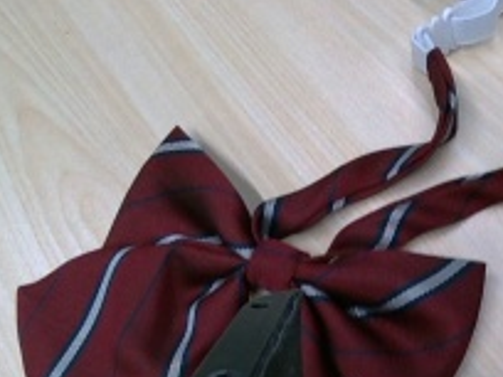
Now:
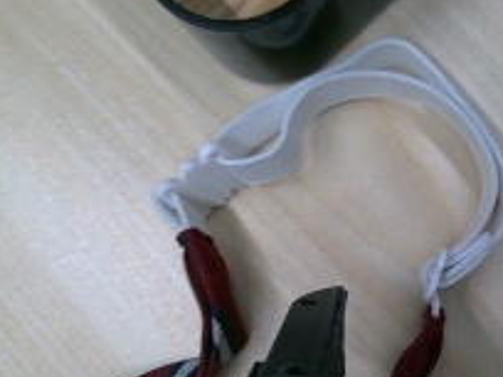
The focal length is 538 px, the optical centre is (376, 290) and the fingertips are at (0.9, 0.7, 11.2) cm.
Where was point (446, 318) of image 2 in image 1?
out of view
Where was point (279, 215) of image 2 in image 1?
[478, 66]
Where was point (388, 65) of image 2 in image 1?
out of view
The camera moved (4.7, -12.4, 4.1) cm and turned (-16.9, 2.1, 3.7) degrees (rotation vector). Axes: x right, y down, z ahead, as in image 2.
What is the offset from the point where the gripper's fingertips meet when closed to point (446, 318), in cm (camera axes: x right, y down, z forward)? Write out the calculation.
In image 1: out of view, so can't triangulate
Estimated depth ≈ 12.6 cm
Right of the camera = (x - centre x) * depth / focal length = (446 - 376) * 12.6 / 538 = 1.6 cm
Down from the camera = (y - centre y) * depth / focal length = (318 - 290) * 12.6 / 538 = 0.7 cm
From the fingertips = (right, down, depth) - fingertips = (1.6, 0.7, 12.6) - (0.9, 0.7, 11.2) = (0.7, 0.0, 1.4) cm
Between the fingers? maybe
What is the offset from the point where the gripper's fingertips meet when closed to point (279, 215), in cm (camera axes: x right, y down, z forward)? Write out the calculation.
In image 1: (478, 66)
Lens distortion: small
Corrected for the turn = (478, 66) rotated by (16.9, -2.1, -3.7) degrees = (452, -158)
Disparity in y = -158 - 215 = -373 px
Pixels from centre = -158 - 290 = -448 px
Depth = (focal length * move down - pixels from centre * move ahead) / disparity = (538 * (-12.4) - (-448) * 4.1) / (-373) = (-6671.2 - (-1836.8)) / (-373) = -4834.4 / (-373) = 13.0 cm
Right of the camera = (x - centre x) * depth / focal length = (279 - 376) * 13.0 / 538 = -2.3 cm
Down from the camera = (y - centre y) * depth / focal length = (215 - 290) * 13.0 / 538 = -1.8 cm
From the fingertips = (right, down, depth) - fingertips = (-2.3, -1.8, 13.0) - (0.9, 0.7, 11.2) = (-3.2, -2.5, 1.8) cm
Between the fingers? no
